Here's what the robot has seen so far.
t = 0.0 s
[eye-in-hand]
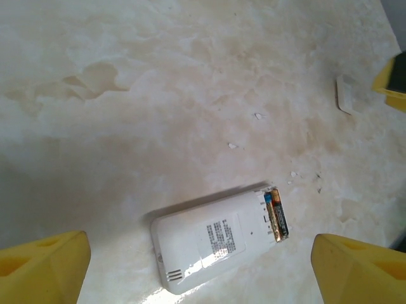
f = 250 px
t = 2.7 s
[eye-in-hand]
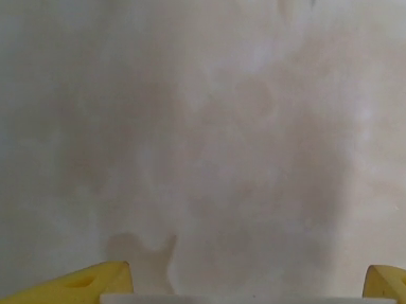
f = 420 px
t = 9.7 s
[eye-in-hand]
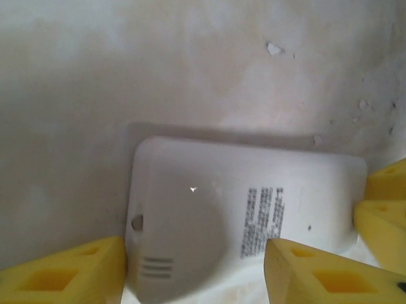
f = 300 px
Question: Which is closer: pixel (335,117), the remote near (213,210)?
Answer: The remote near (213,210).

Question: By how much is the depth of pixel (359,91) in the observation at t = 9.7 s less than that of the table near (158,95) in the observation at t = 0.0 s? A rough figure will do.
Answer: 37 mm.

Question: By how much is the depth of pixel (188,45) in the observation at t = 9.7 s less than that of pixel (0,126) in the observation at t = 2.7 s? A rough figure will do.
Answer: 44 mm.

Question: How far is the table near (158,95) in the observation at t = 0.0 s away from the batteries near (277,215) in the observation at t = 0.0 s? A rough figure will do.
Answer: Around 150 mm.

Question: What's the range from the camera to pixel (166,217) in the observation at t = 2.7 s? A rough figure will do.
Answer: Around 142 mm.

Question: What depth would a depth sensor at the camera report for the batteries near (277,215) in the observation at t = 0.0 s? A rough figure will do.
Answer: Around 226 mm.

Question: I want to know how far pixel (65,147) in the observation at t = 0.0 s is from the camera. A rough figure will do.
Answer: Around 168 mm.

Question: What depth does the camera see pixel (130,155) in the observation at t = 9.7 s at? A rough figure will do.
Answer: Around 96 mm.

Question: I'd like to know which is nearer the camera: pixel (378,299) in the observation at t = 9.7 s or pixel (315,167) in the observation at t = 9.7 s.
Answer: Pixel (378,299) in the observation at t = 9.7 s.

